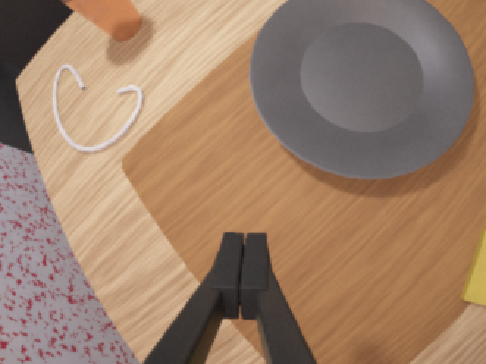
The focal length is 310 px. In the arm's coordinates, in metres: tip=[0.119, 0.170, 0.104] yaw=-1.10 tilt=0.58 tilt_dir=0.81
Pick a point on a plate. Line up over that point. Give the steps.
Plate: pixel (361, 79)
Going straight down, the gripper lands at: (291, 239)
Error right in the image ≈ 0.069 m
Error up in the image ≈ 0.141 m
Image right, in the arm's axes = (cos(yaw), sin(yaw)) = (cos(-1.10), sin(-1.10)) = (0.454, -0.891)
Image up, in the arm's axes = (-sin(yaw), cos(yaw)) = (0.891, 0.454)
Move = error right * image right + error up * image up = 0.069 * (0.454, -0.891) + 0.141 * (0.891, 0.454) = (0.157, 0.003) m
Target = tip + move = (0.119, 0.170) + (0.157, 0.003) = (0.276, 0.173) m
Length of the move = sqrt(0.157^2 + 0.003^2) = 0.157 m
Lined up before the move (within 0.02 m)? 0.157 >= 0.02, so no
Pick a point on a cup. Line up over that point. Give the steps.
Cup: pixel (101, 0)
Going straight down, the gripper lands at: (291, 239)
Error right in the image ≈ -0.191 m
Error up in the image ≈ 0.239 m
Image right, in the arm's axes = (cos(yaw), sin(yaw)) = (cos(-1.10), sin(-1.10)) = (0.454, -0.891)
Image up, in the arm's axes = (-sin(yaw), cos(yaw)) = (0.891, 0.454)
Move = error right * image right + error up * image up = -0.191 * (0.454, -0.891) + 0.239 * (0.891, 0.454) = (0.126, 0.279) m
Target = tip + move = (0.119, 0.170) + (0.126, 0.279) = (0.245, 0.449) m
Length of the move = sqrt(0.126^2 + 0.279^2) = 0.306 m
Lined up before the move (within 0.02 m)? 0.306 >= 0.02, so no
